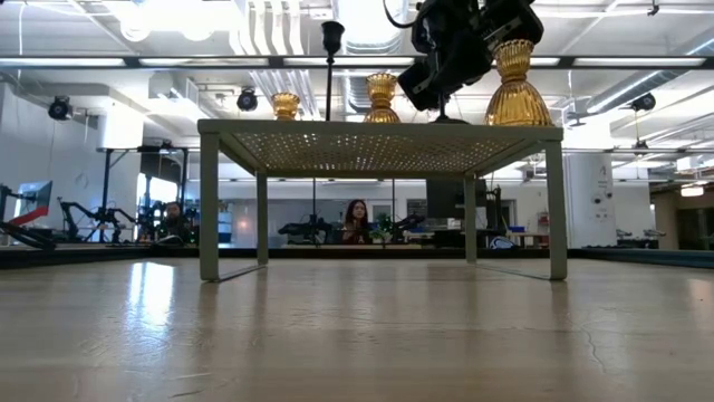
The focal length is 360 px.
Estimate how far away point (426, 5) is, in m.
0.455
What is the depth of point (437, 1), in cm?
43.6
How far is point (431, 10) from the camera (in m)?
0.450
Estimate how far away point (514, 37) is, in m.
0.420
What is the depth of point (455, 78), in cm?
42.3
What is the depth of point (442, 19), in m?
0.455
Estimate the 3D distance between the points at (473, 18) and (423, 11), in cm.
6.4
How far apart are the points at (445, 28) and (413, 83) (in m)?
0.086
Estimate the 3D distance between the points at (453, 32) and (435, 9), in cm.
3.8
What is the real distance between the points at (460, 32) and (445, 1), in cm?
4.6
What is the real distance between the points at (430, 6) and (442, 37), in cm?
4.5
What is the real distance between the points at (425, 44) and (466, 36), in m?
0.143
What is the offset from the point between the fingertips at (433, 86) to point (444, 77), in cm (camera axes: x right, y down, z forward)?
1.3, -1.1, 0.2
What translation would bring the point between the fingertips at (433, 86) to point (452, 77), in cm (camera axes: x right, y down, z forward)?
2.3, -1.2, 0.6
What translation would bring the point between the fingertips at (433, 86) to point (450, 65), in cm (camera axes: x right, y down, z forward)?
2.1, -2.7, 0.7
